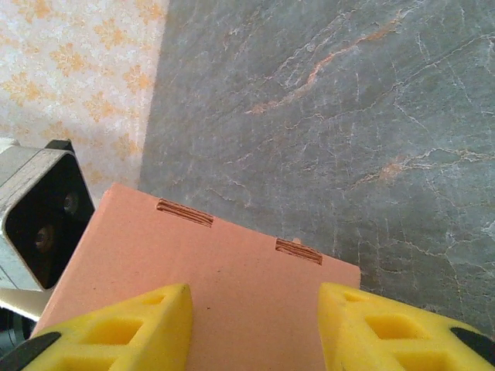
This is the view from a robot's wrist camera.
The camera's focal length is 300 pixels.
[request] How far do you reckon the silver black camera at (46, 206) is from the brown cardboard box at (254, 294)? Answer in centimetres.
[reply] roughly 7.9 cm
